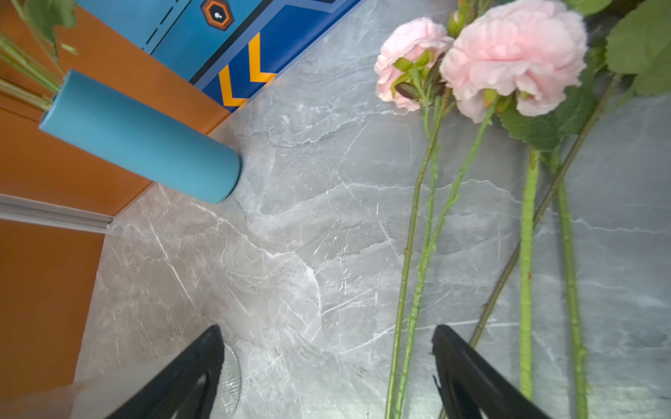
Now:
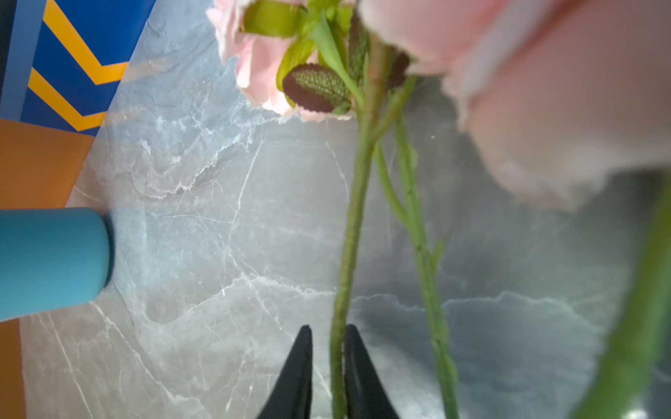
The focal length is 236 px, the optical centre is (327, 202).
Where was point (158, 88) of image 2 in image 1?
[304, 90]
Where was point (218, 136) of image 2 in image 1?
[342, 117]
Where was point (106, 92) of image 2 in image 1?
[253, 87]
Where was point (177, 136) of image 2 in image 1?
[312, 115]
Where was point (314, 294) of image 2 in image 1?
[385, 188]
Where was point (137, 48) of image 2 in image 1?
[292, 67]
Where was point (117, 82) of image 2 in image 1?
[263, 83]
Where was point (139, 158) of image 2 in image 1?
[278, 125]
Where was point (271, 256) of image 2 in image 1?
[363, 173]
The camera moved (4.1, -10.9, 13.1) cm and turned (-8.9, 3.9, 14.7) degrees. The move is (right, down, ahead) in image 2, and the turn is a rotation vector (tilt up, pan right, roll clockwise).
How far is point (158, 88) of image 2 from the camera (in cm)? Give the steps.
Same point in image 1: (304, 90)
Lens distortion: small, but non-square pixels can throw off triangulation
Depth by eye ≈ 20.8 cm
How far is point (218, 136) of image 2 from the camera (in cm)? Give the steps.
Same point in image 1: (342, 117)
Lens distortion: small
With the camera's turn undone = (342, 117) rotated by (8.9, -3.9, -14.7) degrees = (298, 74)
Disparity in x = 298 − 218 = 80 px
Pixels from centre = 298 − 327 = -29 px
Depth = (focal length × move right − pixels from centre × move ahead) ÷ disparity = (236 × 4.1 − (-29) × 13.1) ÷ 80 = (967.6 − (-379.9)) ÷ 80 = 1347.5 ÷ 80 = 16.8 cm
